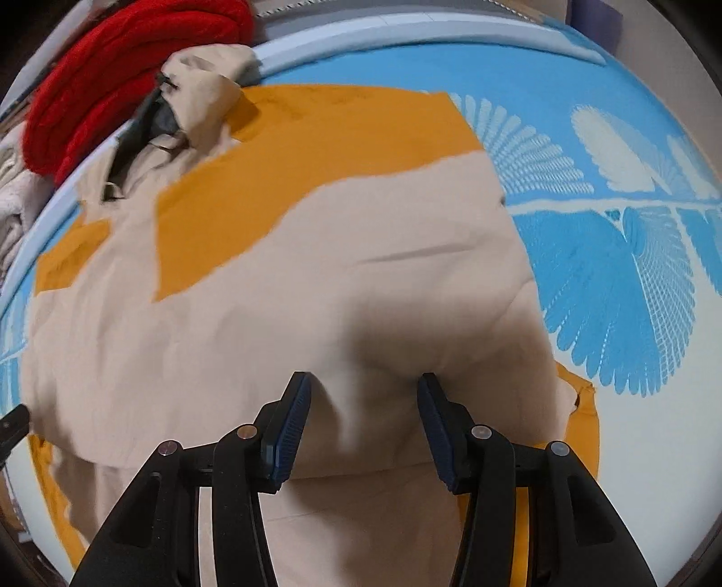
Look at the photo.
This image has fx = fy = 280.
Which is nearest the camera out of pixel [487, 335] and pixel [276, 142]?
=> Looking at pixel [487, 335] and pixel [276, 142], the camera sits closer to pixel [487, 335].
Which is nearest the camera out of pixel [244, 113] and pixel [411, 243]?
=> Looking at pixel [244, 113] and pixel [411, 243], the camera sits closer to pixel [411, 243].
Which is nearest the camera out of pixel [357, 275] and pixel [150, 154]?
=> Looking at pixel [357, 275] and pixel [150, 154], the camera sits closer to pixel [357, 275].
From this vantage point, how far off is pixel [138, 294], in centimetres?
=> The depth at pixel [138, 294] is 15.9 centimetres.
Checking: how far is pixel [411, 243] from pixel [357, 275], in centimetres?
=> The vector from pixel [411, 243] to pixel [357, 275] has a length of 3.0 centimetres.
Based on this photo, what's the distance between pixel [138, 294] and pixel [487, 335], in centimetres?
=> Measured point to point, pixel [138, 294] and pixel [487, 335] are 22.6 centimetres apart.
